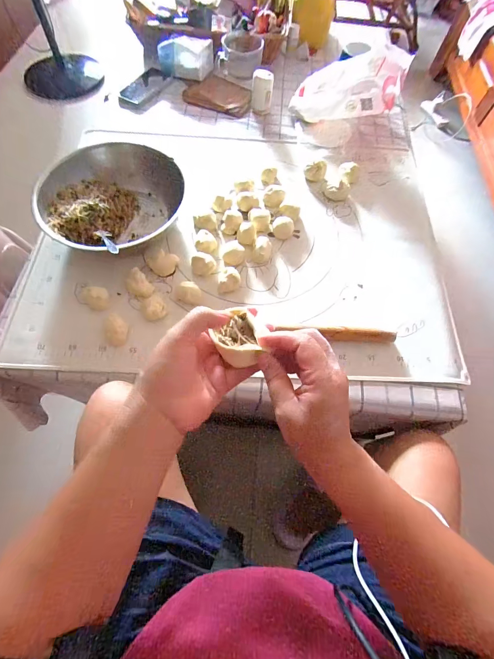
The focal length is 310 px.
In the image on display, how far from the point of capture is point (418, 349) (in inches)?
21.38

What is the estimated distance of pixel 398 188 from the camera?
70.3 centimetres

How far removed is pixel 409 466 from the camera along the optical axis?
0.49 m

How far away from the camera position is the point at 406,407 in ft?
1.65

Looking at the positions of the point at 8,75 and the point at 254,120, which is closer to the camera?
the point at 254,120

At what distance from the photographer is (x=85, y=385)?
0.50 meters

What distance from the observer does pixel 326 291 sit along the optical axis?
1.908 ft

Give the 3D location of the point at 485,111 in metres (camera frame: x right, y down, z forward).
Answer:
(1.046, -0.954, 1.358)

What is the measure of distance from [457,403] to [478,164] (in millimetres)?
1419

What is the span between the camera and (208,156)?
713 millimetres

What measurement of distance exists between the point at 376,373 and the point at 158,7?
3.711 ft

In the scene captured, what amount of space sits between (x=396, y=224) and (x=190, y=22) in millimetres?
801

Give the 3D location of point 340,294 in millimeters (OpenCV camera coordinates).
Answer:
(176, -67, 582)

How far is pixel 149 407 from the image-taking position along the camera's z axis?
0.793 ft

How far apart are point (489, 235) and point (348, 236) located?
0.99 metres

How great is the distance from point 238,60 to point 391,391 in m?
0.90

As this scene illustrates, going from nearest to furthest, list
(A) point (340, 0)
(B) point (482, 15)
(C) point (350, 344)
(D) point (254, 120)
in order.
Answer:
(C) point (350, 344) < (D) point (254, 120) < (B) point (482, 15) < (A) point (340, 0)

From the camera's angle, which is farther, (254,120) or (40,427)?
(254,120)

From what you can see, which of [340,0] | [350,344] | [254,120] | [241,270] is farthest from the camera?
[340,0]

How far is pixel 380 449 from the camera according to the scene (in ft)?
1.63

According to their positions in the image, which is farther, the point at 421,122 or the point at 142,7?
the point at 421,122

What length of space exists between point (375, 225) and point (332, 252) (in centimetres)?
13.3

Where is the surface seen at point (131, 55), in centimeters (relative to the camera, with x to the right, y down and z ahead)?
(-63.3, -149.7, 169.3)
